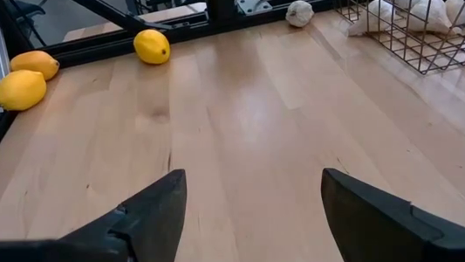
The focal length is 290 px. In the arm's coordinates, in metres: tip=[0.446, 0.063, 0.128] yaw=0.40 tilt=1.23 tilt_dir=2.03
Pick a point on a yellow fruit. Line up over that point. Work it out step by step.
Yellow fruit: pixel (152, 46)
Spot straight below the gripper: below the picture
Gap right in the picture ≈ -0.138 m
Gap up in the picture ≈ 0.352 m
Picture right, in the arm's axes = (cos(yaw), sin(yaw)) = (cos(0.40), sin(0.40)) = (0.921, 0.389)
Picture up, in the arm's axes = (-sin(yaw), cos(yaw)) = (-0.389, 0.921)
Move = gap right × picture right + gap up × picture up = -0.138 × (0.921, 0.389) + 0.352 × (-0.389, 0.921) = (-0.264, 0.271) m
Target = tip + move = (0.446, 0.063) + (-0.264, 0.271) = (0.182, 0.334) m
Length of the move = √((-0.264)² + 0.271²) = 0.378 m
Lined up already (within 0.02 m)? 0.378 ≥ 0.02, so no
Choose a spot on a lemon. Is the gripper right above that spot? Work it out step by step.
Lemon: pixel (22, 87)
Spot straight below the gripper: below the picture
Gap right in the picture ≈ -0.312 m
Gap up in the picture ≈ 0.274 m
Picture right, in the arm's axes = (cos(yaw), sin(yaw)) = (cos(0.40), sin(0.40)) = (0.921, 0.389)
Picture up, in the arm's axes = (-sin(yaw), cos(yaw)) = (-0.389, 0.921)
Move = gap right × picture right + gap up × picture up = -0.312 × (0.921, 0.389) + 0.274 × (-0.389, 0.921) = (-0.394, 0.131) m
Target = tip + move = (0.446, 0.063) + (-0.394, 0.131) = (0.052, 0.194) m
Length of the move = √((-0.394)² + 0.131²) = 0.415 m
Lined up (within 0.02 m)? 0.415 ≥ 0.02, so no
